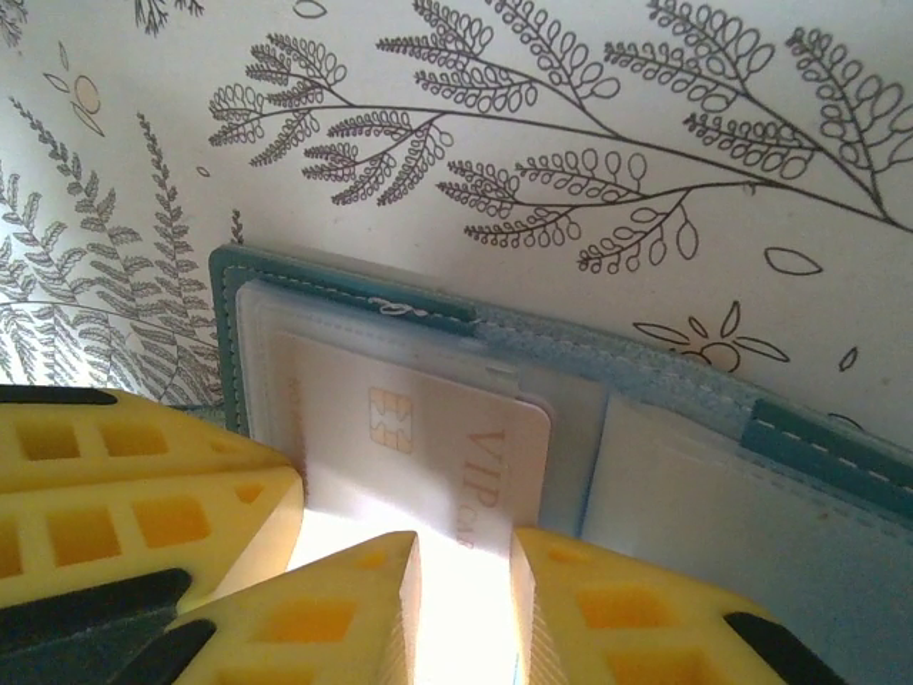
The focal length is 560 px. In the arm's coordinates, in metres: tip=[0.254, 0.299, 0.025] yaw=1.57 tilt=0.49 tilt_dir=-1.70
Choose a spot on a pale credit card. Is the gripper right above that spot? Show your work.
Pale credit card: pixel (427, 443)
Spot straight below the gripper: (475, 544)
Offset right in the picture: about -0.008 m
Offset up in the picture: about 0.018 m
Picture right, in the arm's axes = (cos(yaw), sin(yaw)) = (cos(1.57), sin(1.57)) = (0.001, 1.000)
Picture up, in the arm's axes = (-sin(yaw), cos(yaw)) = (-1.000, 0.001)
Move = offset right * picture right + offset up * picture up = -0.008 * (0.001, 1.000) + 0.018 * (-1.000, 0.001) = (-0.018, -0.008) m
Target = tip + move = (0.254, 0.299) + (-0.018, -0.008) = (0.236, 0.291) m
Length of the move = sqrt((-0.018)^2 + (-0.008)^2) = 0.01970 m
Lined up (within 0.02 m)? 0.01970 < 0.02, so yes
